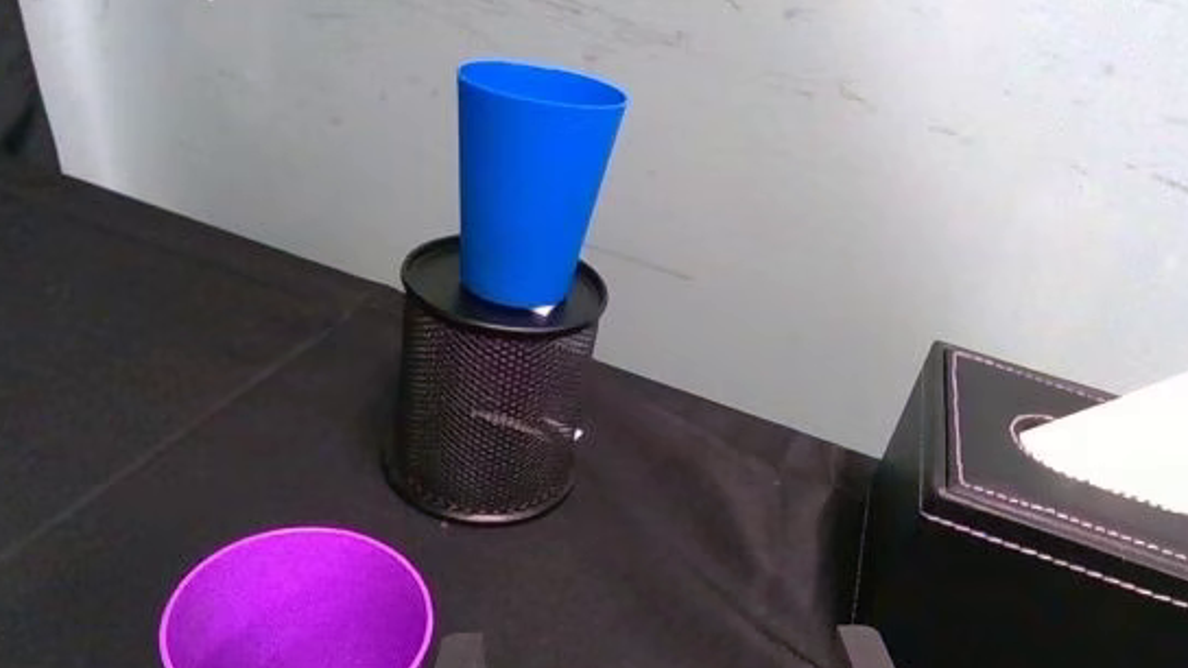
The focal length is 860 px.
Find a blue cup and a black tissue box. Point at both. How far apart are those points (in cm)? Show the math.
Blue cup: at (536, 184), depth ≈ 30.6 cm
Black tissue box: at (1079, 579), depth ≈ 27.7 cm
Offset across the image ≈ 22.4 cm
Depth offset = 30.6 - 27.7 = 2.9 cm
Straight-line distance = √(offset across the image² + depth offset²) = √(22.4² + 2.9²) = 22.6 cm
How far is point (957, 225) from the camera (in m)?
0.66
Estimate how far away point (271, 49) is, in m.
0.82
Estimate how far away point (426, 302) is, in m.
0.33
